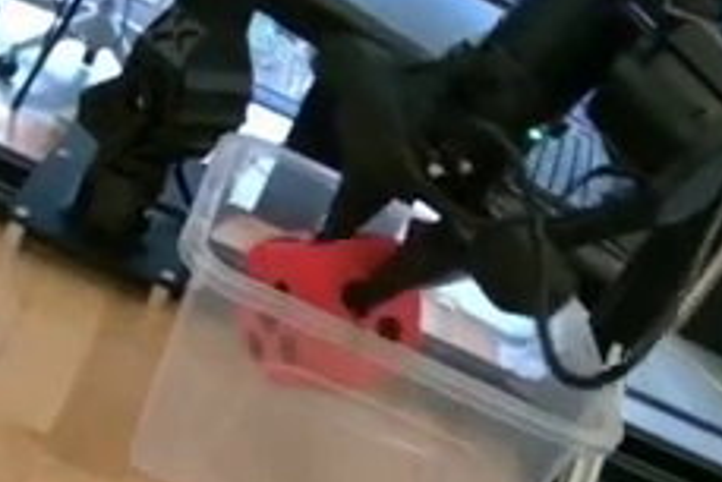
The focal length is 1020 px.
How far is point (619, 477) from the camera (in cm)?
85.9
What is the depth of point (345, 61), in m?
0.523
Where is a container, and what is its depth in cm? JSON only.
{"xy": [401, 458], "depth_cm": 57.3}
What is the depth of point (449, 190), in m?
0.502
